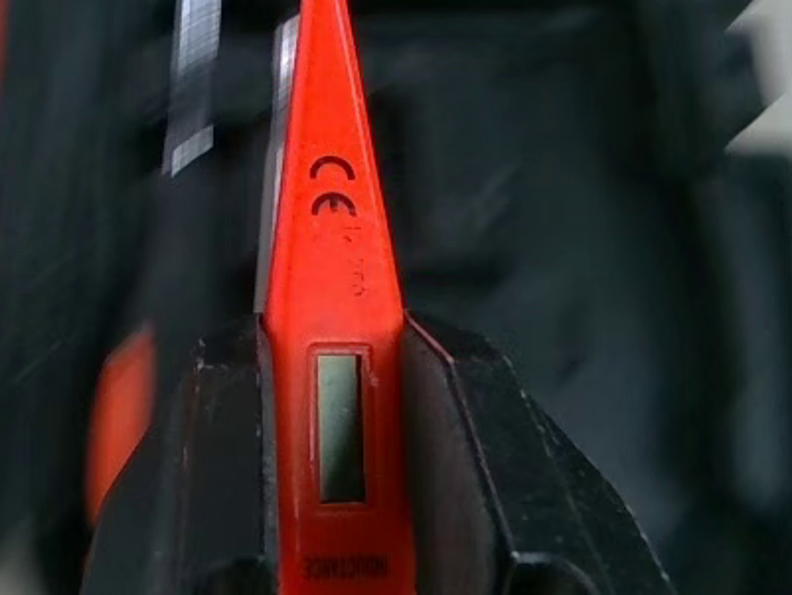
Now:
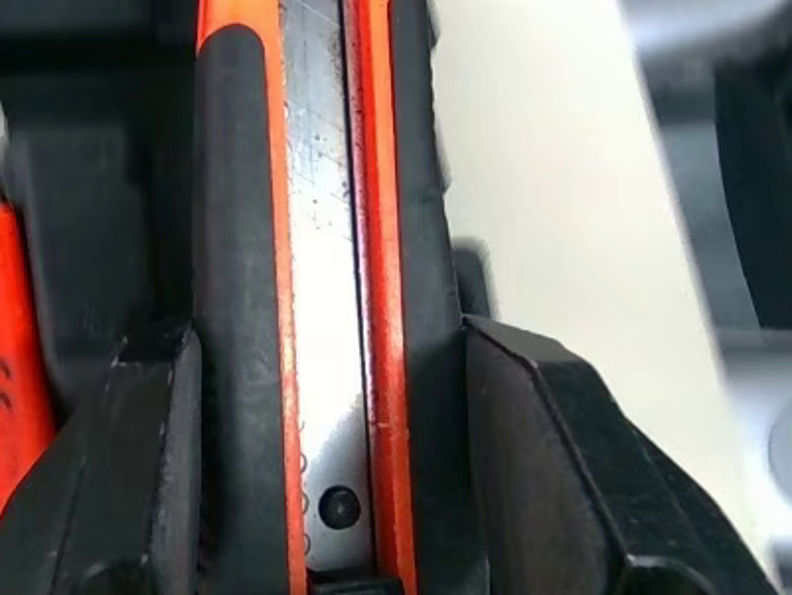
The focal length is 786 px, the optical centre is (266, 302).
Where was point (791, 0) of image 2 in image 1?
out of view
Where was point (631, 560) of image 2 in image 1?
on the gripper
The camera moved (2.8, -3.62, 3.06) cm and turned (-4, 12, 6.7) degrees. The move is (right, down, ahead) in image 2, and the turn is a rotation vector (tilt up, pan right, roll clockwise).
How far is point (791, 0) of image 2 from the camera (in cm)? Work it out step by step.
In image 1: out of view, so can't triangulate
Estimated depth ≈ 33.1 cm
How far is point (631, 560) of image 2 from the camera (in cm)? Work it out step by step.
In image 1: it moves with the camera, so can't triangulate
Estimated depth ≈ 6.0 cm
